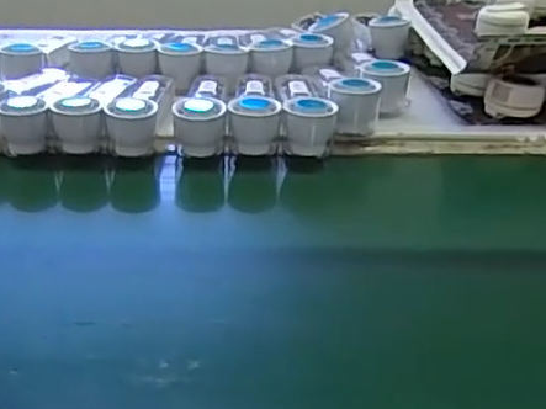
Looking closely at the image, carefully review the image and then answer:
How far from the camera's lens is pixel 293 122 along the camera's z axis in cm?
79.9

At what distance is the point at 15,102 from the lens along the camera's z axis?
775 millimetres

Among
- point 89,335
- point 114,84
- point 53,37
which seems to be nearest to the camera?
point 89,335

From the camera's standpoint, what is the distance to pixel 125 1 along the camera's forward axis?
2.376 meters

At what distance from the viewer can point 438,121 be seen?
0.898m

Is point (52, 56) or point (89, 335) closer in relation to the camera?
point (89, 335)

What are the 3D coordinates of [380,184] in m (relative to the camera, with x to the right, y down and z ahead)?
(0.124, -0.024, 0.864)

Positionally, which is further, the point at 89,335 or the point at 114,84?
the point at 114,84

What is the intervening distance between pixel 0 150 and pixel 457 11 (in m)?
0.737

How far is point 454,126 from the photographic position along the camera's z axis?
0.872 metres

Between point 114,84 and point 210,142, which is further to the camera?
point 114,84

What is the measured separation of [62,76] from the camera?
0.946 m

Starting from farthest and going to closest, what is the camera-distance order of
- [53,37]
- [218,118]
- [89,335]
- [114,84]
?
[53,37] > [114,84] > [218,118] > [89,335]

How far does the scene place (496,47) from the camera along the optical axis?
86.6 centimetres

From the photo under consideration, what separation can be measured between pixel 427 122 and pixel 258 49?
23.9 cm

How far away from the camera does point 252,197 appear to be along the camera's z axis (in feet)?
2.780

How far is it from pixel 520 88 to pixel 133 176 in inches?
18.32

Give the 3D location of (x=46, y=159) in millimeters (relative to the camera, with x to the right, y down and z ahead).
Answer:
(-260, -52, 808)

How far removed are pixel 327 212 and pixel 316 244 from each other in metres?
0.040

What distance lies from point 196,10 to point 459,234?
1636mm

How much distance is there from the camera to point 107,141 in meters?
0.797

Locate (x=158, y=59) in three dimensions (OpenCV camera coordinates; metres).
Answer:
(-0.152, -0.192, 0.954)

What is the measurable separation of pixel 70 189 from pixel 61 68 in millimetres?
232
